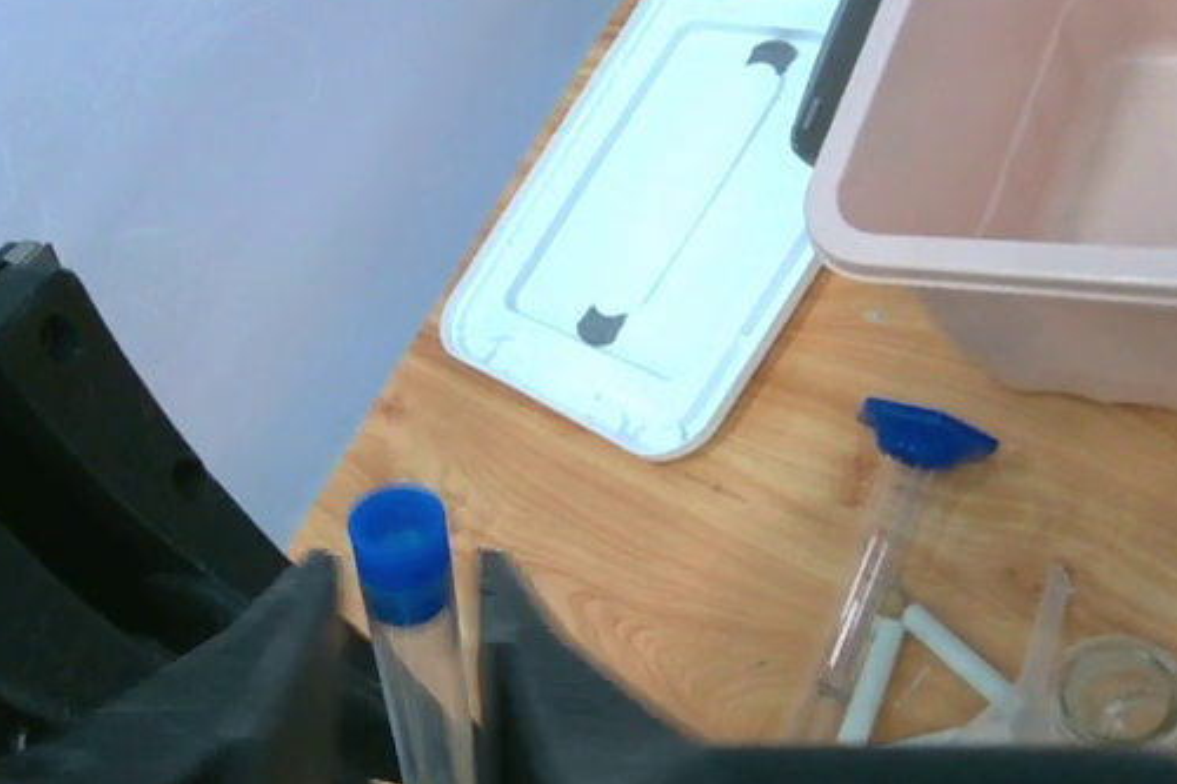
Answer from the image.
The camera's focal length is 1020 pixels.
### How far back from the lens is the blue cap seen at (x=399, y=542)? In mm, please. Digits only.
143

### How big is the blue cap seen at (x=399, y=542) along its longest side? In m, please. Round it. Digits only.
0.02

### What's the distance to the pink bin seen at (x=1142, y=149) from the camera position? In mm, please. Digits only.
422

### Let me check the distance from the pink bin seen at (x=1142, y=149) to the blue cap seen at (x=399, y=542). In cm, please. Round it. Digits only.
43

